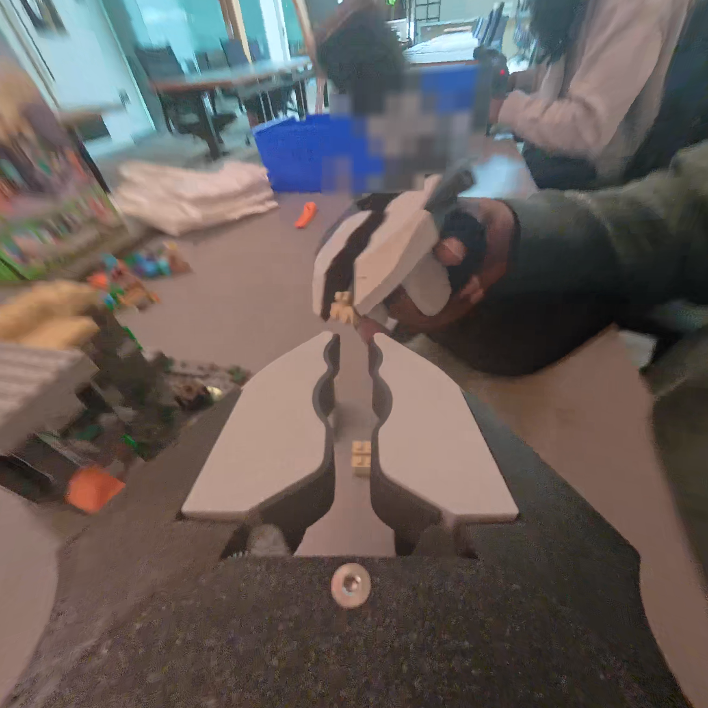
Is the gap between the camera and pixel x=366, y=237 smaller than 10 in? yep
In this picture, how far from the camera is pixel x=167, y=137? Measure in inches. 189.1 in
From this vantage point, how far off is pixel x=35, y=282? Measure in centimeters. 42.1 cm
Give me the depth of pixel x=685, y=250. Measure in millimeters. 272 mm
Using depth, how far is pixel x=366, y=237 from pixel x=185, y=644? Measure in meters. 0.177 m
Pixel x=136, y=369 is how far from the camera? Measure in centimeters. 26.0 cm
